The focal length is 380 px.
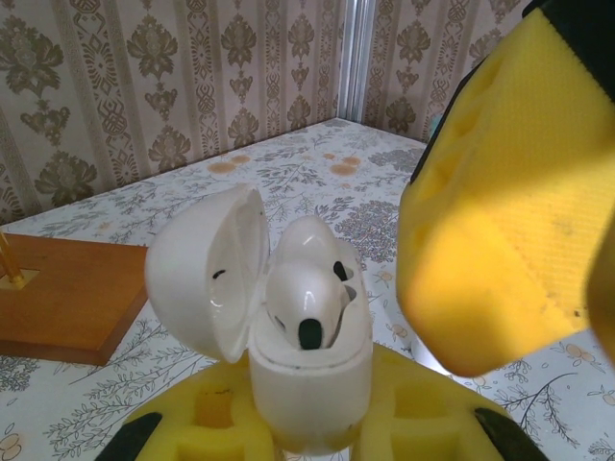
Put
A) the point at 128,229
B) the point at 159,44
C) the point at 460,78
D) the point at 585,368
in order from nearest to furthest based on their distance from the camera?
the point at 585,368 < the point at 128,229 < the point at 159,44 < the point at 460,78

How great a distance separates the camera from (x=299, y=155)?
612 mm

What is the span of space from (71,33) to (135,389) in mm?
381

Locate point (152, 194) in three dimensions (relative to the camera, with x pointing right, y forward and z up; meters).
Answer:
(-0.203, 0.477, 0.047)

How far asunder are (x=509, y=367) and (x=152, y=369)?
264 mm

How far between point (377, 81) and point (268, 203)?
1.472ft

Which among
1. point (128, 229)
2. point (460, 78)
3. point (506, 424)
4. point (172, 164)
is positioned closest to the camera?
point (506, 424)

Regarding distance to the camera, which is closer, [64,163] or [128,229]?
[128,229]

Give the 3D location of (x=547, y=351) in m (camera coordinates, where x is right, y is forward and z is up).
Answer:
(0.189, 0.296, -0.096)

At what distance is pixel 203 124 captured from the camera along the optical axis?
57.1 cm

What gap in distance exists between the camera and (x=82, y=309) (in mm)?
286

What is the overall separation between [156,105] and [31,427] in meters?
0.403

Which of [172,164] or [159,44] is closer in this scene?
[159,44]

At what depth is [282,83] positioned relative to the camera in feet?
2.182

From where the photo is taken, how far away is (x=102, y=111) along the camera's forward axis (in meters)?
0.454

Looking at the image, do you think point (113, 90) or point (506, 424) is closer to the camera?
point (506, 424)

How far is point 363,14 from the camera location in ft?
2.350

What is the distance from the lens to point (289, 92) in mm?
690

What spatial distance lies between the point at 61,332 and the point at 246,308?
0.879 ft

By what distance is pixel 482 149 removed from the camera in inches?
2.24

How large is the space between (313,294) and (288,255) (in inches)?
0.65

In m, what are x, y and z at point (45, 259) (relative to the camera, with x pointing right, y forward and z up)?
(-0.238, 0.332, -0.026)

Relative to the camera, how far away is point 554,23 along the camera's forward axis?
63 millimetres
